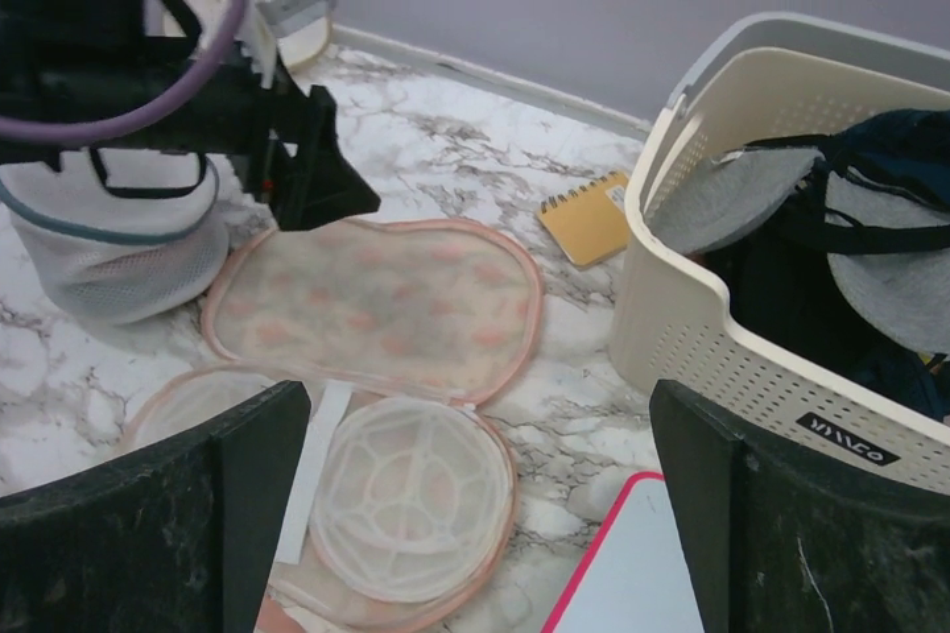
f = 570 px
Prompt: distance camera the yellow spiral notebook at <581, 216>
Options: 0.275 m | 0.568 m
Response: 0.568 m

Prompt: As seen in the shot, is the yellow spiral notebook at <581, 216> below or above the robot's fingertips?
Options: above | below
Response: above

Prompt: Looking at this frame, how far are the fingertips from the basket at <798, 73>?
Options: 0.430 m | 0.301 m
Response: 0.430 m

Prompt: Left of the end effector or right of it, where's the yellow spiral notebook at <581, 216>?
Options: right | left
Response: right

